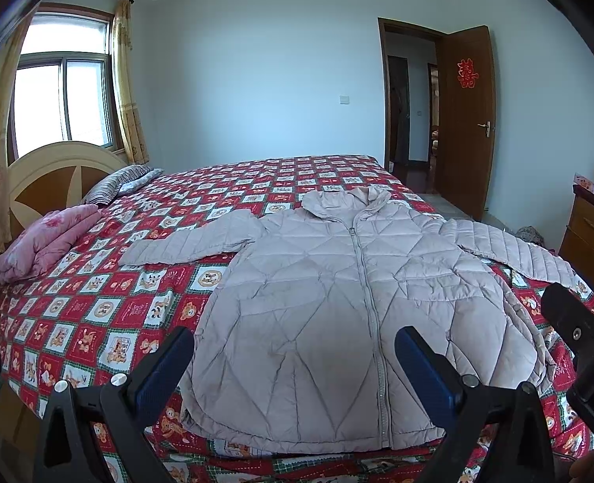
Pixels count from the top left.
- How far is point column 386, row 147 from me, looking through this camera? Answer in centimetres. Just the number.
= 221.1
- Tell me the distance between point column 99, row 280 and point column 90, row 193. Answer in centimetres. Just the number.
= 107.1
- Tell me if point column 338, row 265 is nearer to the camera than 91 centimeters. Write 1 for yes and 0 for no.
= 1
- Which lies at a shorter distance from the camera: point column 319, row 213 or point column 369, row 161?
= point column 319, row 213
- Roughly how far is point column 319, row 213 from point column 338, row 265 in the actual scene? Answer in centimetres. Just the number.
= 18.9
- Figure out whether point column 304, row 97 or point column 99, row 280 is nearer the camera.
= point column 99, row 280
